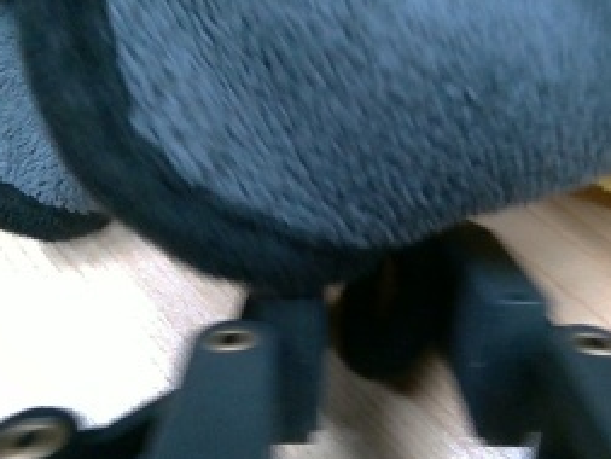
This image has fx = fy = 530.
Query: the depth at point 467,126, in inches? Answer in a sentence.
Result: The range from the camera to point 467,126 is 2.8 in.
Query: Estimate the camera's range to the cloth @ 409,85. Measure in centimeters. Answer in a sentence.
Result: The cloth @ 409,85 is at a depth of 7.0 cm.
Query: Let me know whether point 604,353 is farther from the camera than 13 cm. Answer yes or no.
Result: no
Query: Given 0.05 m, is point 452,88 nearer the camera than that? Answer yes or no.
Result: no
